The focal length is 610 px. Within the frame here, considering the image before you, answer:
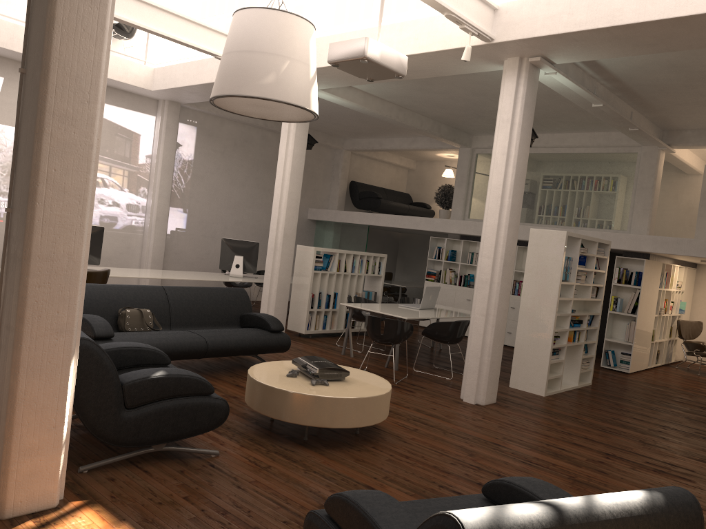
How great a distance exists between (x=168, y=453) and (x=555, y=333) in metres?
6.79

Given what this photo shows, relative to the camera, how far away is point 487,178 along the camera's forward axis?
1633cm

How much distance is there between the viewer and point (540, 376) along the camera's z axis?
998 centimetres

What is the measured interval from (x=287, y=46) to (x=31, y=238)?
166 inches

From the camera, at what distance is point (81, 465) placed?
5.10 metres

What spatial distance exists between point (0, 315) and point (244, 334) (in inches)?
191

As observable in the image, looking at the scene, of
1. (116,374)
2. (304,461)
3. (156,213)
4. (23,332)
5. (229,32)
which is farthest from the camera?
(156,213)

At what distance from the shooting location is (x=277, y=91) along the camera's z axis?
7124 mm

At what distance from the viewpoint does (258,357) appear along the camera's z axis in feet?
31.5

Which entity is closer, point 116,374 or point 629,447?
point 116,374

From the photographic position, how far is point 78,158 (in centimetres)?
417

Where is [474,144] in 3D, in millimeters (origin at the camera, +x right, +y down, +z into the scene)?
(3274, -3218, 16449)

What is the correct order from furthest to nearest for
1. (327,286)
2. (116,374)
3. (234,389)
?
(327,286), (234,389), (116,374)

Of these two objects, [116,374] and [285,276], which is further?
[285,276]

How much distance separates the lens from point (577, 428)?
8192 millimetres

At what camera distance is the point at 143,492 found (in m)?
4.76

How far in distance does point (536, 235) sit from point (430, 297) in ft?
9.20

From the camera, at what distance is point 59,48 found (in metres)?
4.00

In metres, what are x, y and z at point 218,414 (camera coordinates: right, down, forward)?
(-1.22, 1.36, 5.54)

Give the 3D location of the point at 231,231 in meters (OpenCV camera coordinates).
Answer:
(-3.43, -0.92, 17.25)

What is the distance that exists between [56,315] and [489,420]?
5.71m

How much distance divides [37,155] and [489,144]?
13.6 m

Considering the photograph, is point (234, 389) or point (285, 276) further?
point (285, 276)
